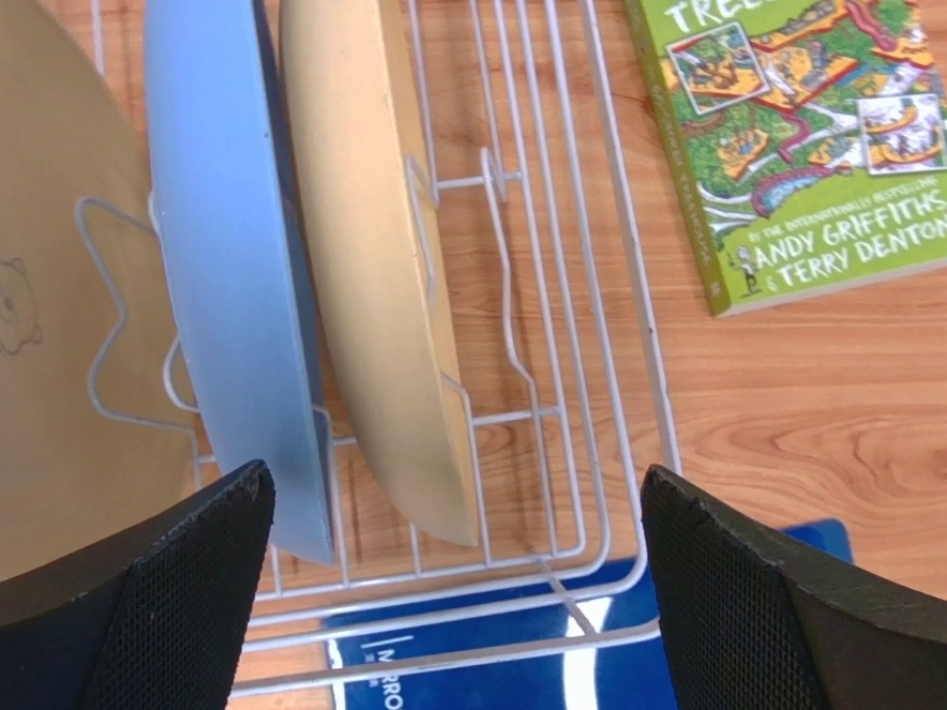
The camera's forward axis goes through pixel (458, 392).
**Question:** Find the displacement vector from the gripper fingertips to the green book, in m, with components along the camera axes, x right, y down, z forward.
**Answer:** 0.167, -0.136, 0.177

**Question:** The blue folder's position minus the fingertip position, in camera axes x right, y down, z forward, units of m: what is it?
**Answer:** 0.028, 0.121, 0.159

